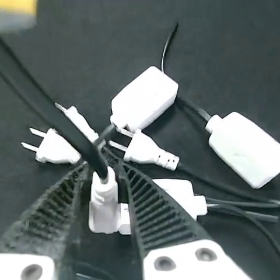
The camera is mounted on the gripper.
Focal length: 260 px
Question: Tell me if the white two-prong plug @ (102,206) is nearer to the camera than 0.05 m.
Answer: no

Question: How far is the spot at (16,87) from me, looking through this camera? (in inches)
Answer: Its depth is about 2.6 in.

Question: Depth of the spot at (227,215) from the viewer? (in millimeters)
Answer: The spot at (227,215) sits about 183 mm away.

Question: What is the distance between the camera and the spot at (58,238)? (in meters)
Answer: I'd estimate 0.083 m.

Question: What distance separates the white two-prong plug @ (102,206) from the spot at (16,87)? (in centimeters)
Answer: About 6.7 cm.

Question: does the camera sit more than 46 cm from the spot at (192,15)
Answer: no

